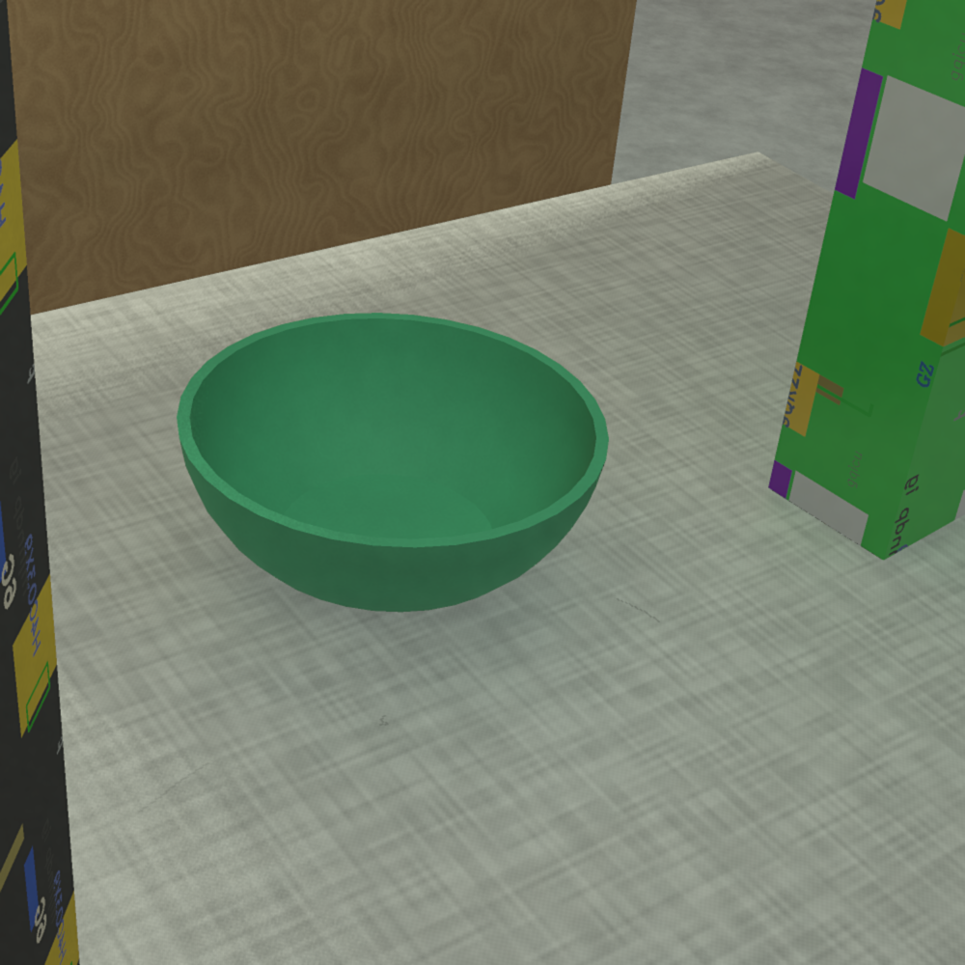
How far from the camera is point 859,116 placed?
1.286ft

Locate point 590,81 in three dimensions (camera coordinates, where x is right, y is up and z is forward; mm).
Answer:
(46, 170, 709)

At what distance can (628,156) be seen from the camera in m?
2.72

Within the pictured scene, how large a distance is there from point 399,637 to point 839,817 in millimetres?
107

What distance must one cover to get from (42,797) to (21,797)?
0.01 m

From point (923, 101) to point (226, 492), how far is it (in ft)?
0.59

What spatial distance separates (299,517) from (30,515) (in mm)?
194

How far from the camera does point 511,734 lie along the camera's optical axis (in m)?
0.37

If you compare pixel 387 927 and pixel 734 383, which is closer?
pixel 387 927

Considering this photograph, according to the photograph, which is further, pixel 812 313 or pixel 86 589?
pixel 812 313

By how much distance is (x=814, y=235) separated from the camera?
0.59 m

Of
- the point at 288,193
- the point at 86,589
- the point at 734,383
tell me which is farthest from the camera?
the point at 288,193

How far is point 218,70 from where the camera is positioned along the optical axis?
1.976 ft

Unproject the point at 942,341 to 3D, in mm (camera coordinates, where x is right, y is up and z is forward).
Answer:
(108, 33, 395)

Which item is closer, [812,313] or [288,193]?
[812,313]

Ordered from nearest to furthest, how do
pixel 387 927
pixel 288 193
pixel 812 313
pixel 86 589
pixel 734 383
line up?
pixel 387 927, pixel 86 589, pixel 812 313, pixel 734 383, pixel 288 193

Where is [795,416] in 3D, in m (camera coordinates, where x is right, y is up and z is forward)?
(0.082, 0.017, 0.438)

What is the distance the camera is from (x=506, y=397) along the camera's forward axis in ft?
1.42

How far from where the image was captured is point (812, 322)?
0.42 metres

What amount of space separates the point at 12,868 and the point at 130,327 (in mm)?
281

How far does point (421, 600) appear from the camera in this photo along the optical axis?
373mm

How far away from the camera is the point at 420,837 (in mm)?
339

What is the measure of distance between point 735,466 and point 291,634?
5.60 inches
